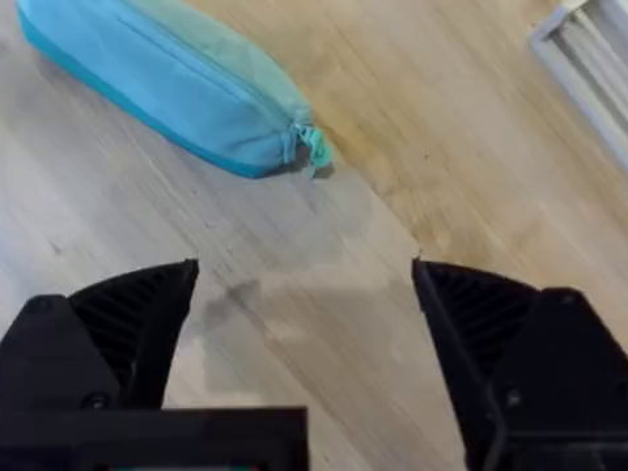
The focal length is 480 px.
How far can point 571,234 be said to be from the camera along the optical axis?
384 millimetres

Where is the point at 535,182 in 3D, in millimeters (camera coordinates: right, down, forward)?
(176, -42, 385)

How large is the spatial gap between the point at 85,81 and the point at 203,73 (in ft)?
0.416

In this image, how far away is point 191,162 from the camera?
1.195ft

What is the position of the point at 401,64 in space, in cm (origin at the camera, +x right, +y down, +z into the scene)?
(6.9, -13.7, 38.3)

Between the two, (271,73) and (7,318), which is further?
(7,318)

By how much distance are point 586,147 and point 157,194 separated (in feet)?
1.122

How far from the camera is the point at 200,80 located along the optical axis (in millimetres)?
278

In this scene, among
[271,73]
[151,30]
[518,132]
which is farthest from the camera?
[518,132]

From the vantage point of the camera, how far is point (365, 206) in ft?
1.222

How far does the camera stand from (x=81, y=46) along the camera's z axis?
312 mm

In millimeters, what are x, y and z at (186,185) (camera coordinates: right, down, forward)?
(-97, -39, 363)

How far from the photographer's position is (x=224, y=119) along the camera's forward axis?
0.975ft

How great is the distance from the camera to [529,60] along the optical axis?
1.285 feet

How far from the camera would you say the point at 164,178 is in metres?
0.362

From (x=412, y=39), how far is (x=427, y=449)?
12.55 inches

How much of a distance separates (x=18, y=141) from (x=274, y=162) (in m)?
0.197

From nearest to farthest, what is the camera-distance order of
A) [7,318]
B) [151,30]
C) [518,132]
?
[151,30] → [7,318] → [518,132]

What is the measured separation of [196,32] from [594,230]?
332 millimetres

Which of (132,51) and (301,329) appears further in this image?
(301,329)

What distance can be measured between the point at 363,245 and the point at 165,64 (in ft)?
0.620

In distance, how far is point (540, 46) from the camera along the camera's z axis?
1.260ft
